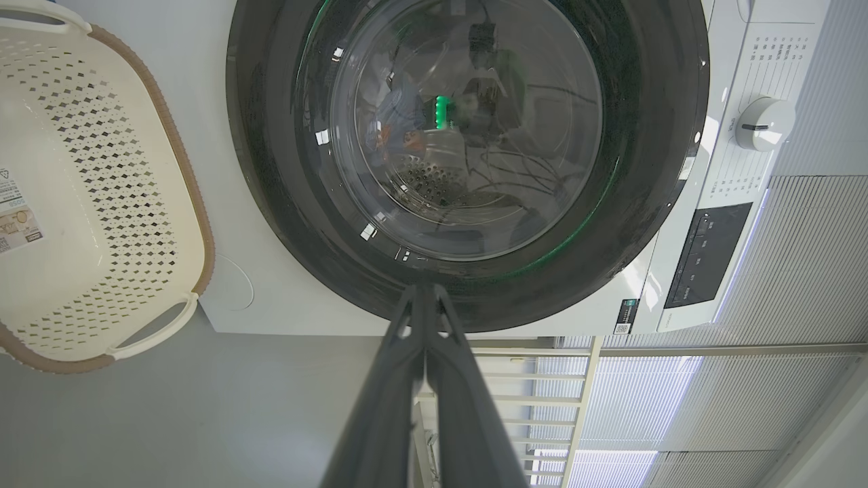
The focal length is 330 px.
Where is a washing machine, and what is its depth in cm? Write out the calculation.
Location: (538, 137)
Edges: (196, 168), (771, 168)
Size in pixels = 771 - 196 = 575 px
Actual size ≈ 63.2 cm
Depth = focal length * actual size / size in pixels = 330 * 63.2 / 575 = 36.3 cm
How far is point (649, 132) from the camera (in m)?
0.29
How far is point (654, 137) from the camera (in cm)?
28.9
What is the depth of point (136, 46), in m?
0.33
